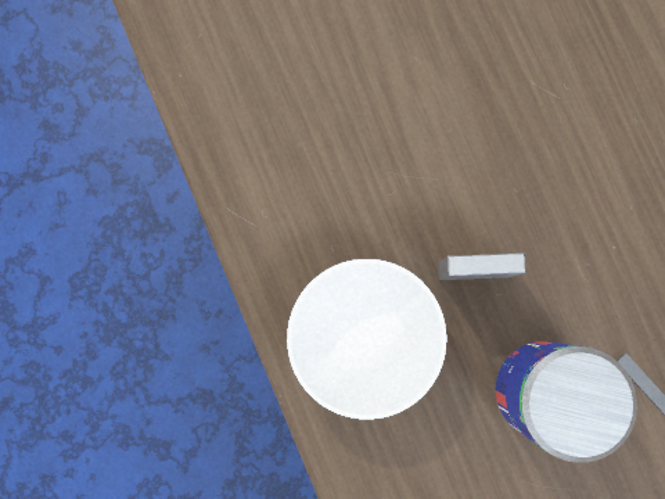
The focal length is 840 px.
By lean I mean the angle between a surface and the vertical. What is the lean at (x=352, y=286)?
About 37°.
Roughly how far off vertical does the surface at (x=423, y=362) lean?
About 30°.
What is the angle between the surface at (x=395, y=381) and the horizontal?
About 53°.
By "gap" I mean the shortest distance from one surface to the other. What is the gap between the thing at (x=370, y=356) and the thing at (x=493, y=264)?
About 0.6 inches.
